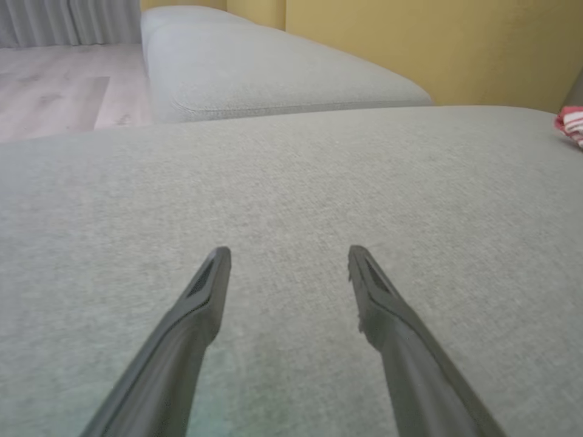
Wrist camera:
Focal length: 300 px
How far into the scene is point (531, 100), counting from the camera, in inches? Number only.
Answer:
24
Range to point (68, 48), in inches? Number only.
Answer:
101
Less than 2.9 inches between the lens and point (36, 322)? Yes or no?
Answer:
No
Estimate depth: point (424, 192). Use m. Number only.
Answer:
0.20
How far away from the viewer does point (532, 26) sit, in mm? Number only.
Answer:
532
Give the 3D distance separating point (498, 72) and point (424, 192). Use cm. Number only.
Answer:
57
